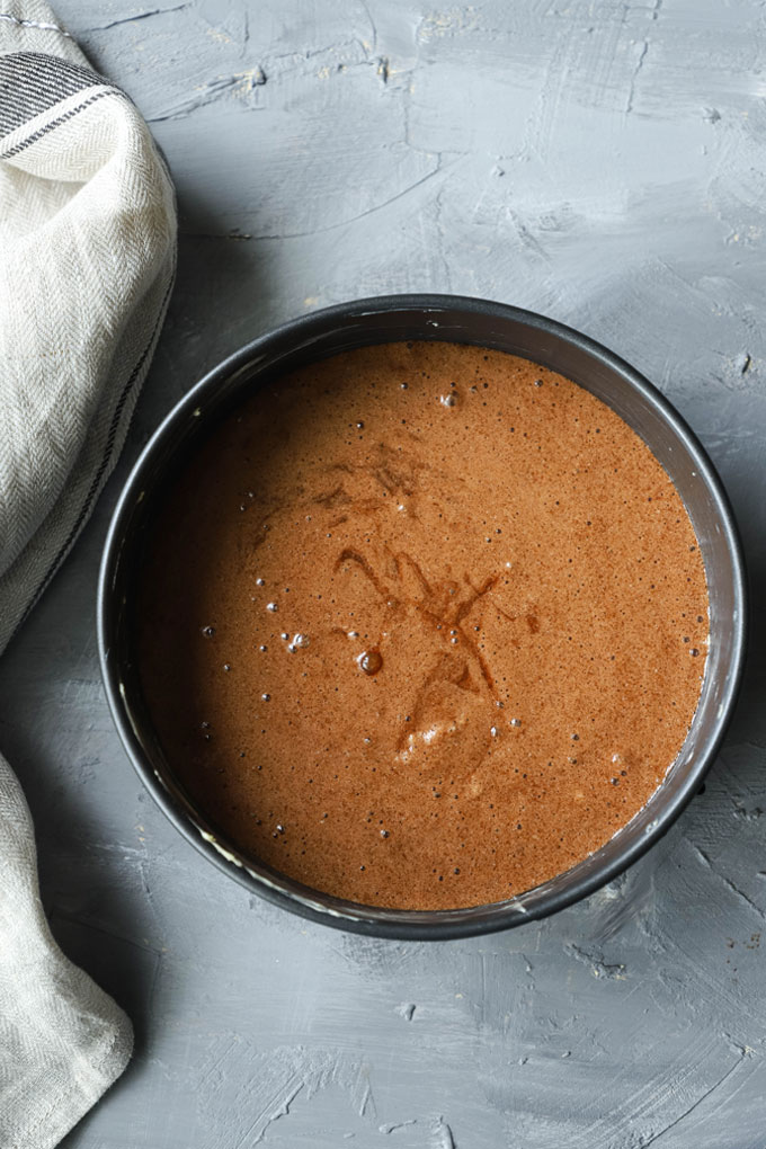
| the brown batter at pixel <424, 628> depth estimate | 52 cm |
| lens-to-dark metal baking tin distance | 52 cm |
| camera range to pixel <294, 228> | 57 cm |
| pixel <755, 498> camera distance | 55 cm |
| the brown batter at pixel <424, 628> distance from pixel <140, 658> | 11 cm |
